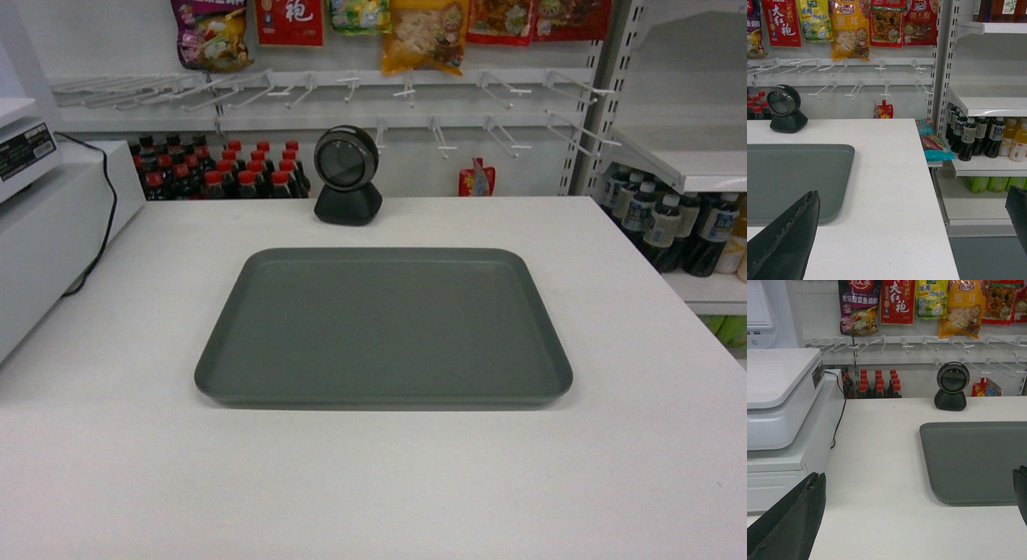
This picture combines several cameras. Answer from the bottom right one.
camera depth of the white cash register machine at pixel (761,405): 30.1 centimetres.
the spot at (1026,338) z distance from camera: 109.0 centimetres.
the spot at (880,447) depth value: 53.7 centimetres.
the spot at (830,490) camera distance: 42.3 centimetres.
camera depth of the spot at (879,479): 44.4 centimetres.
